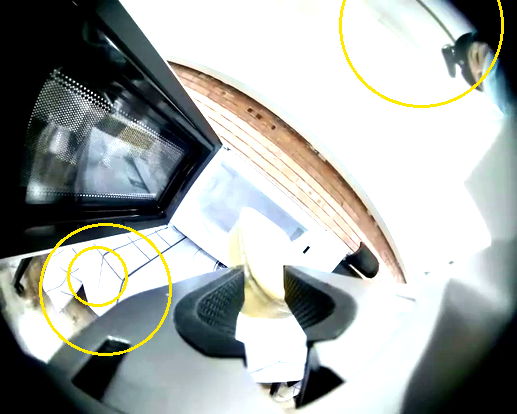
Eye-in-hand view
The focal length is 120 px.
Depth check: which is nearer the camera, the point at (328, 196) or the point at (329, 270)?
point at (329, 270)
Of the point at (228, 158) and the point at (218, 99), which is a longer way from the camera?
point at (218, 99)
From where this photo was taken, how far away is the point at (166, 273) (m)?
0.179
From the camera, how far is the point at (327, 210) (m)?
0.778
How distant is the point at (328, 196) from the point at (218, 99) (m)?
1.010
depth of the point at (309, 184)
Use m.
0.750
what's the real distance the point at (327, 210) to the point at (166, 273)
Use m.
0.883
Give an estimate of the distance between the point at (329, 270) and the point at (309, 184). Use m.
0.586
